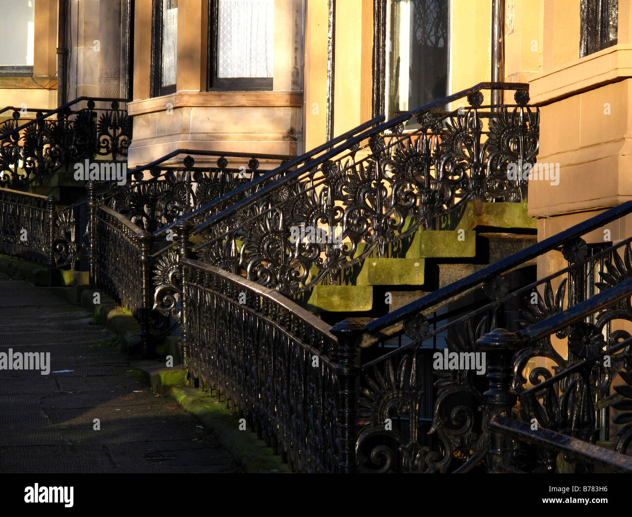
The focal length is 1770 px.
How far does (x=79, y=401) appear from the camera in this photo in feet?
50.0

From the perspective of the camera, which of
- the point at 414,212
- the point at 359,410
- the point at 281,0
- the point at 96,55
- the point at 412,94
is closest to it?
the point at 359,410

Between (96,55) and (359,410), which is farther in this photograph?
(96,55)

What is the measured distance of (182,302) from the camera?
16375 mm

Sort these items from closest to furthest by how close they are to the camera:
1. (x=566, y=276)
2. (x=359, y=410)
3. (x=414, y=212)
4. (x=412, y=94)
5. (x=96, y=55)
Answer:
(x=359, y=410) → (x=566, y=276) → (x=414, y=212) → (x=412, y=94) → (x=96, y=55)

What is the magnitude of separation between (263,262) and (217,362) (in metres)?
5.03

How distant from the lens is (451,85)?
2047 cm

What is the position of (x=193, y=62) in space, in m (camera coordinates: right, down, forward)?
(-2.04, -3.26, 29.44)

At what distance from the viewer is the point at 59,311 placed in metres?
23.5

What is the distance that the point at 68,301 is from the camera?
81.7ft

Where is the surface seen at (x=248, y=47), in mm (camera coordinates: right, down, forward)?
(-1118, -3503, 29453)

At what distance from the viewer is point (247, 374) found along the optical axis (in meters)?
12.8

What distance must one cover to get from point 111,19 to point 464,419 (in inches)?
1043

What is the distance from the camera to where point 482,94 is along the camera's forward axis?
1636 cm

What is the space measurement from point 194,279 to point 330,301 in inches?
57.3

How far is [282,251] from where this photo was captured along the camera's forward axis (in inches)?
699

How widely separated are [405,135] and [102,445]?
18.4 ft

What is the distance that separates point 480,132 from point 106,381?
4.21 meters

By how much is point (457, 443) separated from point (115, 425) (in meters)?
4.74

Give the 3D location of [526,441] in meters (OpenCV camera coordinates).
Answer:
(0.82, 0.72, 6.94)

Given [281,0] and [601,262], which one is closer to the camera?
[601,262]

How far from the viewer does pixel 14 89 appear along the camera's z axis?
139 ft

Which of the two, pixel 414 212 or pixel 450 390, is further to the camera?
pixel 414 212
